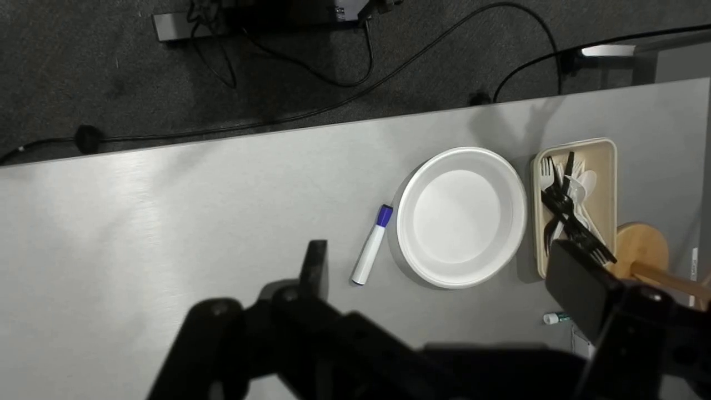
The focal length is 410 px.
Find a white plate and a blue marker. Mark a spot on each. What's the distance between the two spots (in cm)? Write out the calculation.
White plate: at (461, 216), depth ≈ 66.3 cm
Blue marker: at (372, 244), depth ≈ 62.7 cm
Difference in the image plane ≈ 15.2 cm
Depth difference = 66.3 - 62.7 = 3.6 cm
Distance = sqrt(difference in the image plane^2 + depth difference^2) = sqrt(15.2^2 + 3.6^2) = 15.6 cm
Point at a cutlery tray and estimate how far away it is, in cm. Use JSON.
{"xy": [602, 181], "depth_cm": 68.2}
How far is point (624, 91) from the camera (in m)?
0.69
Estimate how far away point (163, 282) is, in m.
0.57
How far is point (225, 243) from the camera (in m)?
0.58
